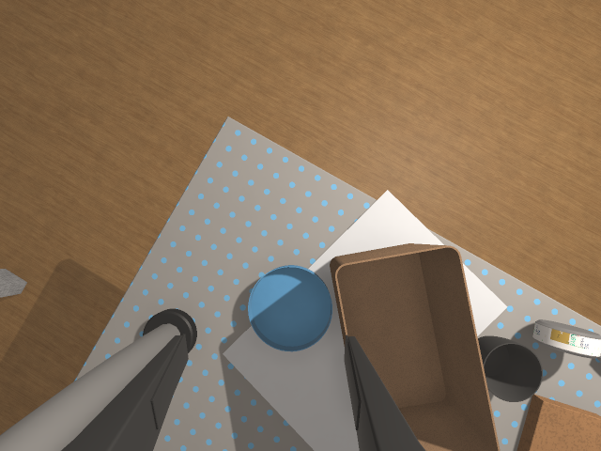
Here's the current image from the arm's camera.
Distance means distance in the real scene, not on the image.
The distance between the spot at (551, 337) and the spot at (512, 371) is 0.090 m.
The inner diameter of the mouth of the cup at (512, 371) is 0.085 m.
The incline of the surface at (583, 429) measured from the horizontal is 0 degrees.
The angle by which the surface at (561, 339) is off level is 44 degrees.
